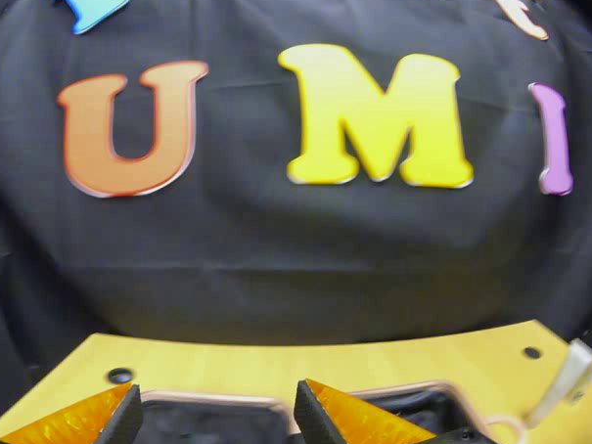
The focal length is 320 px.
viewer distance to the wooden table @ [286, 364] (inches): 19.1
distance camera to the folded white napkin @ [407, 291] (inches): not in the image
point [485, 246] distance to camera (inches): 21.3
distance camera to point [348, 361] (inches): 19.7
